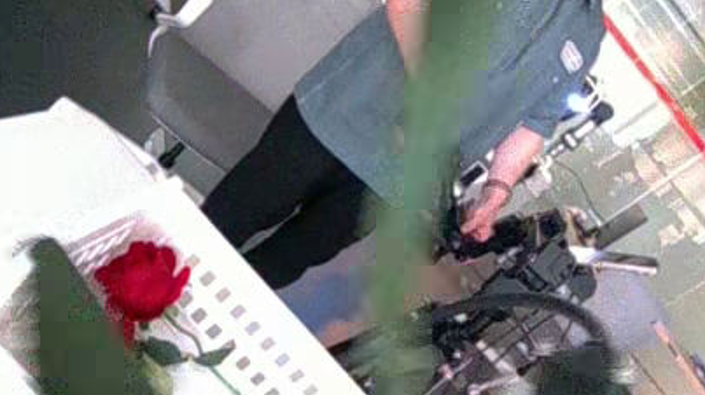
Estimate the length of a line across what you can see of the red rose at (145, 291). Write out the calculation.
True size ≈ 7.5 cm
Endpoints: (115, 259), (164, 311)
Size in pixels = √((164 − 115)² + (311 − 259)²) = 71 px
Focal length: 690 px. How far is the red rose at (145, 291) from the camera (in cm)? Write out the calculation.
Depth = focal length × true size / size in pixels = 690 × 7.5 / 71 = 72.9 cm
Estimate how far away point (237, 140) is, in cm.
194.7
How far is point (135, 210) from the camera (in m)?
0.665
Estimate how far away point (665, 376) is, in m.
4.583
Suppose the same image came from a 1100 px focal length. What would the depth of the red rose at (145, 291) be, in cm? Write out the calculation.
Depth = focal length × true size / size in pixels = 1100 × 7.5 / 71 = 116.2 cm
